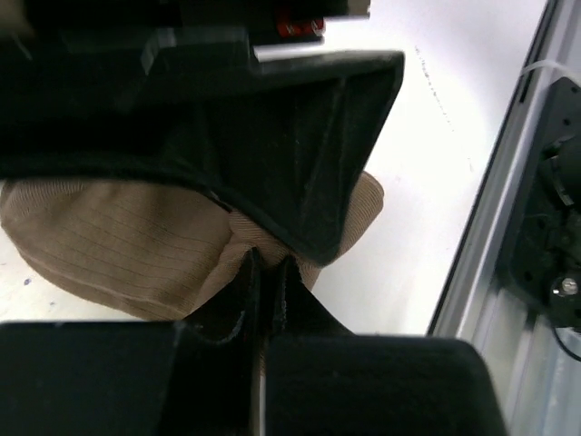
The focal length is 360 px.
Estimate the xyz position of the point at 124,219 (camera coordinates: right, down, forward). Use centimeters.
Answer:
(-7.4, 0.0, 15.9)

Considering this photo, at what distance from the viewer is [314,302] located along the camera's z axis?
0.308 feet

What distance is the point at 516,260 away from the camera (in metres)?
0.21

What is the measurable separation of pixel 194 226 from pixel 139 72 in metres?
0.11

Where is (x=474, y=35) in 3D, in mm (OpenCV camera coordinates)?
(151, -150, 286)

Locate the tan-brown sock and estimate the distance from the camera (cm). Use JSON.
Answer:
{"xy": [117, 245], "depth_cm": 15.6}

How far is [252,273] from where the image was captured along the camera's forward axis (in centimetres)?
11.6

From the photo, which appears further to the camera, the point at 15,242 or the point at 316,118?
the point at 15,242

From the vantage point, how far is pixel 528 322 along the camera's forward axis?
210 mm

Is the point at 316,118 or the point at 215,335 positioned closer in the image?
the point at 215,335

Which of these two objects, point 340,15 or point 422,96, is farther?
point 422,96

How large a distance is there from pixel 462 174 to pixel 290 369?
23.7 cm

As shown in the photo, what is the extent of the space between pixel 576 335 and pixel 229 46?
260 millimetres

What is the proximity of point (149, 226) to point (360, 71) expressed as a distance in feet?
0.38

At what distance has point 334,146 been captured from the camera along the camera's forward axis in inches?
4.21

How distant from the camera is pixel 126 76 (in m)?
0.06

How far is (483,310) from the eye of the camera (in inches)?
8.01

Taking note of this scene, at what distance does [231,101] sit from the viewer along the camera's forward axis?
0.261 feet
